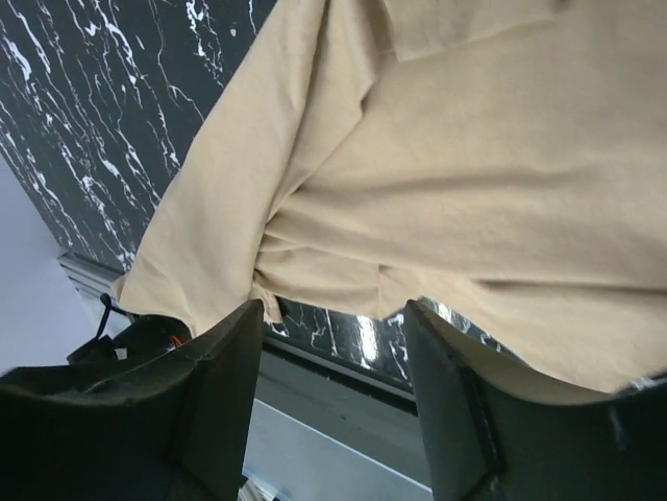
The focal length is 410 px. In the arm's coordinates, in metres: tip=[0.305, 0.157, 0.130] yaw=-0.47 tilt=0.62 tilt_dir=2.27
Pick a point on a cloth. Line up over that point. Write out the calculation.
Cloth: pixel (460, 153)
Spot straight below the gripper: (448, 185)
Offset right in the image ≈ 0.001 m
Offset up in the image ≈ 0.016 m
Image right, in the arm's axes = (cos(yaw), sin(yaw)) = (cos(-0.47), sin(-0.47)) = (0.892, -0.453)
Image up, in the arm's axes = (-sin(yaw), cos(yaw)) = (0.453, 0.892)
Move = offset right × image right + offset up × image up = 0.001 × (0.892, -0.453) + 0.016 × (0.453, 0.892) = (0.008, 0.014) m
Goal = tip + move = (0.305, 0.157) + (0.008, 0.014) = (0.313, 0.171) m
Length of the move = √(0.008² + 0.014²) = 0.016 m
Lined up before the move (within 0.02 m)? 0.016 < 0.02, so yes
